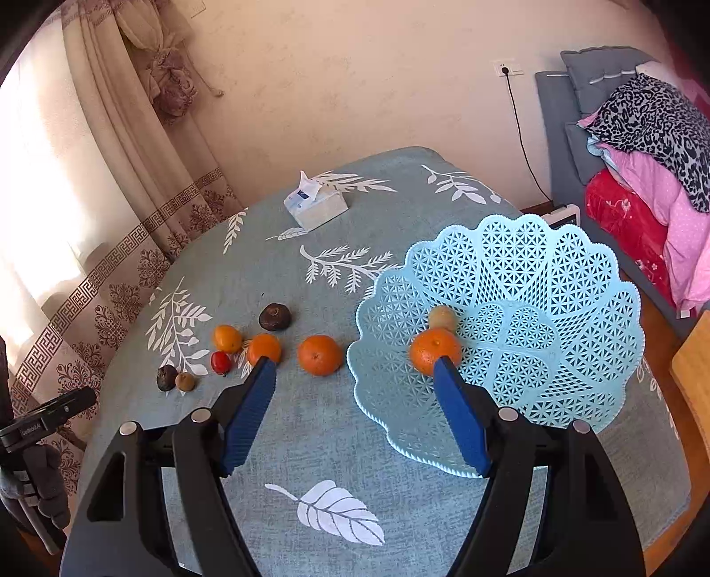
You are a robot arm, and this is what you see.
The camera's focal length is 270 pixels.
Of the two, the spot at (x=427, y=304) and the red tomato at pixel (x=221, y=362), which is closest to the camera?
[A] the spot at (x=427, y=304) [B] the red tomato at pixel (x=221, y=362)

[A] the spot at (x=427, y=304)

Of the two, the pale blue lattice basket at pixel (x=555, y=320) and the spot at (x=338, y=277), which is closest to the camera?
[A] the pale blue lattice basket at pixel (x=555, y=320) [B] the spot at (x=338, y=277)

[A] the pale blue lattice basket at pixel (x=555, y=320)

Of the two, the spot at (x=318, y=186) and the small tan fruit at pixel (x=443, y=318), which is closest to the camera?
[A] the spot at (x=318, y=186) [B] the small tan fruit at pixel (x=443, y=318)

[B] the small tan fruit at pixel (x=443, y=318)

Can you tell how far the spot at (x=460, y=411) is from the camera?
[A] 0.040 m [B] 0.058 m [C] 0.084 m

[C] 0.084 m

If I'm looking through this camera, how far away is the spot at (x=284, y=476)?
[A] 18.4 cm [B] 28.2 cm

[A] 18.4 cm

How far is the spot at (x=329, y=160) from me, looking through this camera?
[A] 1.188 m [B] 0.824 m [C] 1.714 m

[A] 1.188 m

